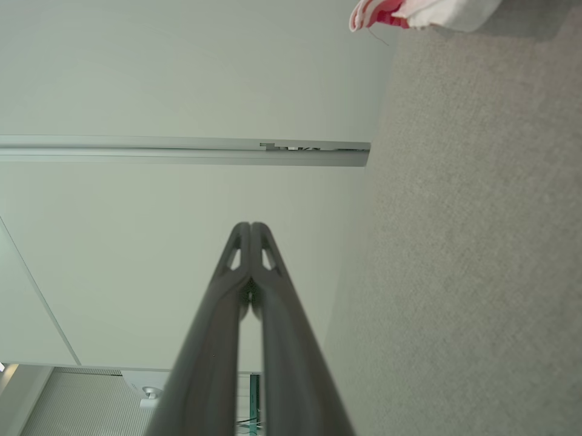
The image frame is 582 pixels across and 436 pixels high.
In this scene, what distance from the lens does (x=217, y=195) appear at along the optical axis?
0.782 metres

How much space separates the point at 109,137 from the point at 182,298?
23.58 inches

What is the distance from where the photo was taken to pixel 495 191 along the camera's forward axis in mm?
185

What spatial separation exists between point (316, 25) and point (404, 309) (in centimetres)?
53.7

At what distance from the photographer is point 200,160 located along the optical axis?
719mm

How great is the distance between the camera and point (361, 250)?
0.419 m

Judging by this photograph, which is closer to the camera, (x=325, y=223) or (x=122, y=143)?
(x=122, y=143)

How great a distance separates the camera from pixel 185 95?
24.70 inches

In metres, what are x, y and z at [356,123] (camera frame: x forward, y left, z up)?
(0.699, -0.148, 0.216)

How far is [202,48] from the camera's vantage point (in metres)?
0.575

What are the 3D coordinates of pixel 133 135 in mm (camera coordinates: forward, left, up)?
(672, 377, 198)

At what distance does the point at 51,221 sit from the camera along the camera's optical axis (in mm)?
794

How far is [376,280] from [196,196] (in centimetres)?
56.6

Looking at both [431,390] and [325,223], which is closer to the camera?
[431,390]

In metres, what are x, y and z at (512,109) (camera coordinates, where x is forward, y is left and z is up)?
(0.173, -0.120, 0.059)

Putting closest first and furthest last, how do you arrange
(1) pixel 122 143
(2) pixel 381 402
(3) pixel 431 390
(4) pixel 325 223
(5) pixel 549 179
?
1. (5) pixel 549 179
2. (3) pixel 431 390
3. (2) pixel 381 402
4. (1) pixel 122 143
5. (4) pixel 325 223

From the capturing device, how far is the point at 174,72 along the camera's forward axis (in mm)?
598

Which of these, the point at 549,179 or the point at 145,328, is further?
the point at 145,328

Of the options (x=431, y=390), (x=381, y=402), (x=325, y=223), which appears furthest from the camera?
(x=325, y=223)

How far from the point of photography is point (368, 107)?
67.8cm

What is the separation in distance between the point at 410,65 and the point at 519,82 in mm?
151

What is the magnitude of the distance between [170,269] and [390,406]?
793 millimetres

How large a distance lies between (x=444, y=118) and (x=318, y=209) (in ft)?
1.968
